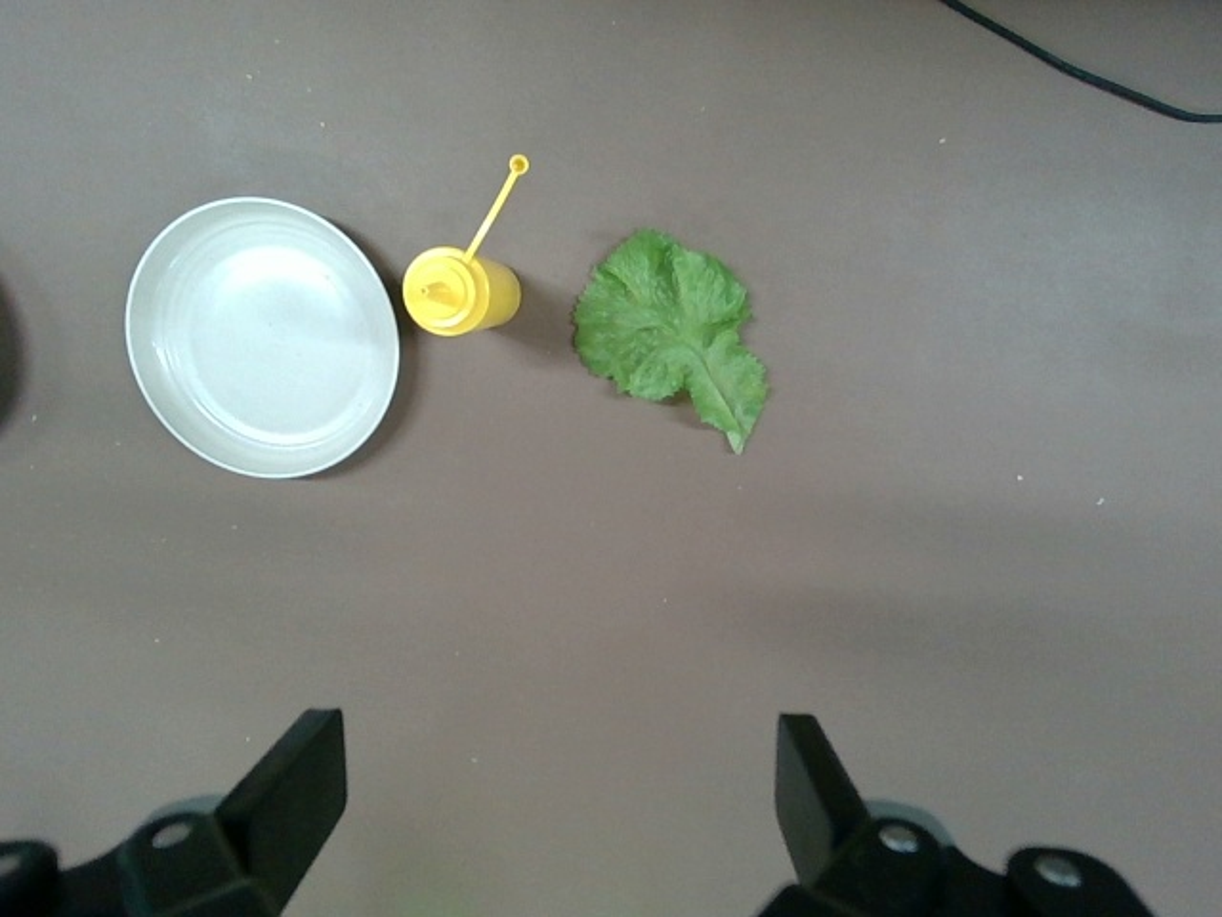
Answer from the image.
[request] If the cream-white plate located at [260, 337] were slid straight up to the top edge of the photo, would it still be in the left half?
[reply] yes
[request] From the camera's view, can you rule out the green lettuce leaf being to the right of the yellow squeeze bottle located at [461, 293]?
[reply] no
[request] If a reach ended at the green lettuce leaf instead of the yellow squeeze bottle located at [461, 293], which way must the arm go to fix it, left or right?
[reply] left
